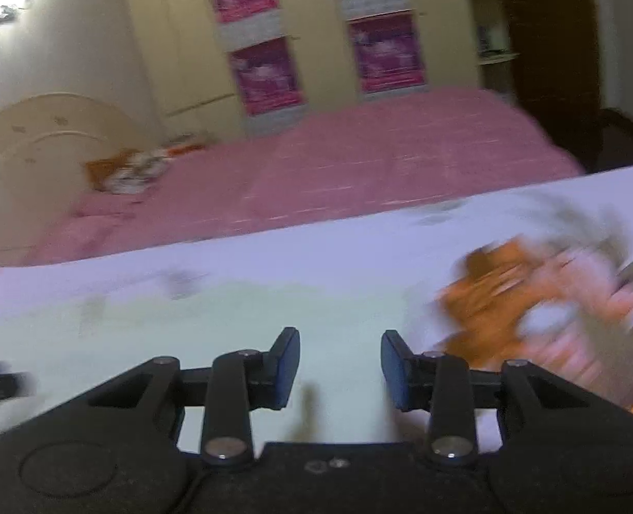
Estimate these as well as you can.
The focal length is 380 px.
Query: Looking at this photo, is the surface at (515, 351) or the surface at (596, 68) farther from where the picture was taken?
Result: the surface at (596, 68)
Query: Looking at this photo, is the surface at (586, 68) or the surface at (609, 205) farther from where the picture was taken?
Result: the surface at (586, 68)
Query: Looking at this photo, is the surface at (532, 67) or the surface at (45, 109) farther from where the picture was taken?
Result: the surface at (532, 67)
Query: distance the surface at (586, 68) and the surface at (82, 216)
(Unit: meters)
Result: 3.44 meters
